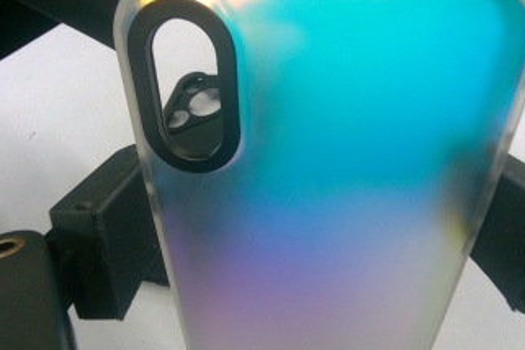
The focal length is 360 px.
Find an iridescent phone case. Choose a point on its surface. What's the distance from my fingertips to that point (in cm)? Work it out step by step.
Where the fingertips would meet: at (306, 194), depth ≈ 11.2 cm
Iridescent phone case: at (321, 185), depth ≈ 7.3 cm
Ahead = object depth - fingertip depth = 7.3 - 11.2 = -3.9 cm
Right of the fingertips ≈ 0.0 cm
Down from the fingertips ≈ -0.5 cm
Straight-line distance = √(ahead² + right² + down²) = √((-3.9)² + 0.0² + (-0.5)²) = 3.9 cm
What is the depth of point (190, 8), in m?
0.06
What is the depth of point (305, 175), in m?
0.07
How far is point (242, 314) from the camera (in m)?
0.09
